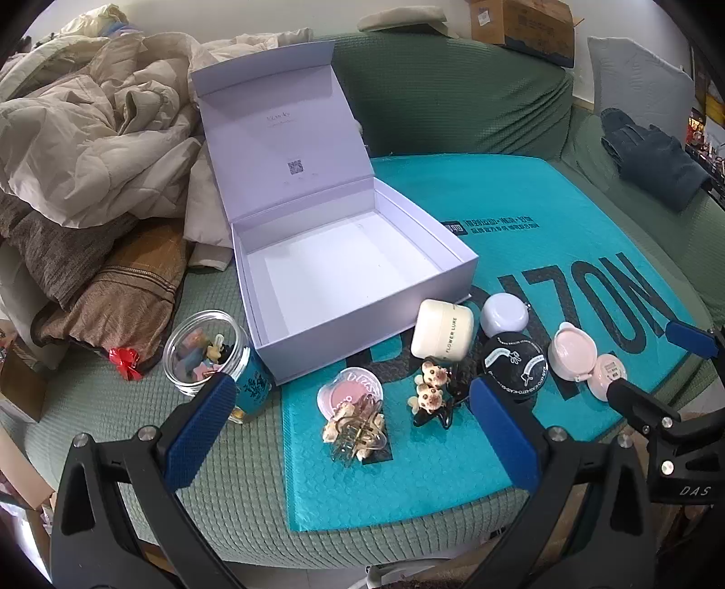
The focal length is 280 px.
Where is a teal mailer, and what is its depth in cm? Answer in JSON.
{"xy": [544, 236], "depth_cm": 35.7}
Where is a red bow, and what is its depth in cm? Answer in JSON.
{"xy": [127, 363], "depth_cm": 23.8}
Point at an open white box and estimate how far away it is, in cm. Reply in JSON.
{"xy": [354, 272], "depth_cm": 31.4}
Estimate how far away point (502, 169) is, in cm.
53.0
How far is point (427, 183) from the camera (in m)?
0.47
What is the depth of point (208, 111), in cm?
27.3
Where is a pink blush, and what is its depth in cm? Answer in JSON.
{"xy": [349, 394], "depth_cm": 21.9}
